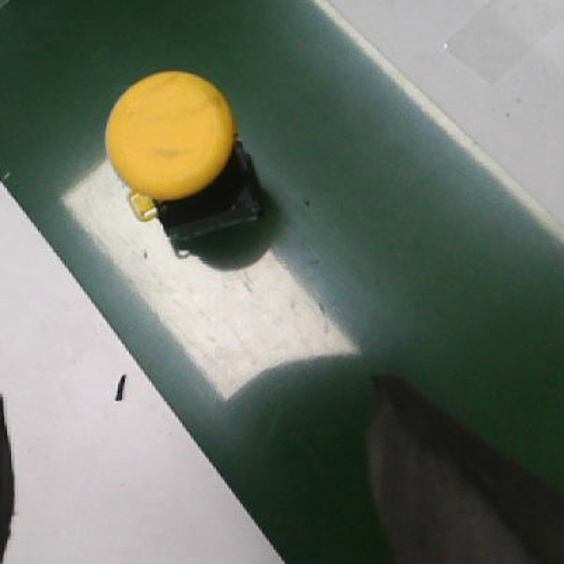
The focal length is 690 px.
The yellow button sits 103 millimeters from the gripper's fingertips.
